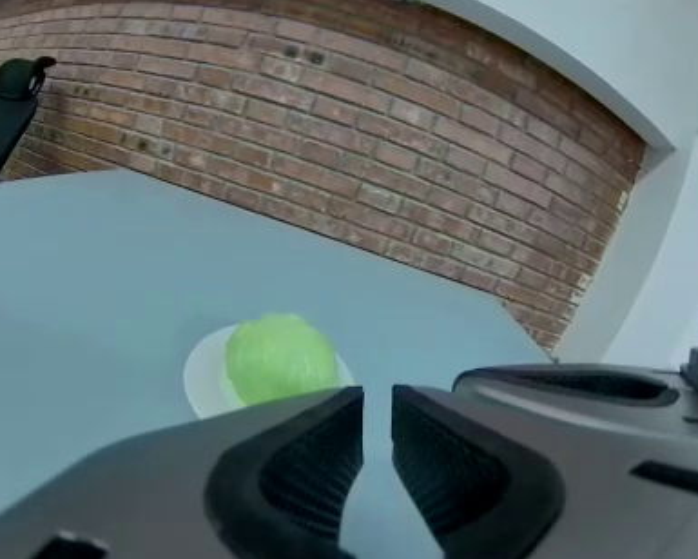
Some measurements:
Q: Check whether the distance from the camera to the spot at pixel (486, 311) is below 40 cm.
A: nope
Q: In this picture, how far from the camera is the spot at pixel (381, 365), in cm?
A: It's roughly 32.8 cm from the lens.
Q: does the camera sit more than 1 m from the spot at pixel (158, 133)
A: nope
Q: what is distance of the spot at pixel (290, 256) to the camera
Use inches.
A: 21.2 in, roughly.
